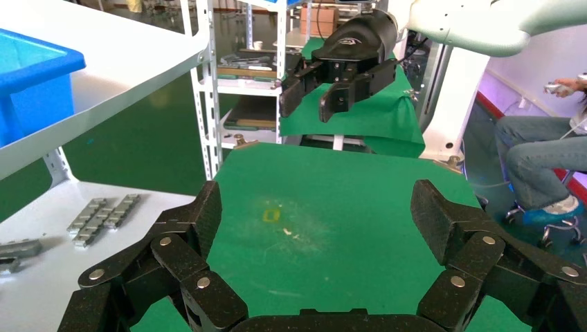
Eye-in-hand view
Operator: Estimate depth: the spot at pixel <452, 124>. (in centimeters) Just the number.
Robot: 250.0
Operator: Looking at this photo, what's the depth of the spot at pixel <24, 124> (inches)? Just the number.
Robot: 10.8
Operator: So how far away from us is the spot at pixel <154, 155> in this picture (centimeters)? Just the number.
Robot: 259.5
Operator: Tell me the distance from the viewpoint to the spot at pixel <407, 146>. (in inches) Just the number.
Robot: 65.8
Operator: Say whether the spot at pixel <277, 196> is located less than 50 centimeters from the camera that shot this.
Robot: No.
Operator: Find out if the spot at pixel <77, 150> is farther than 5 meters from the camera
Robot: No.
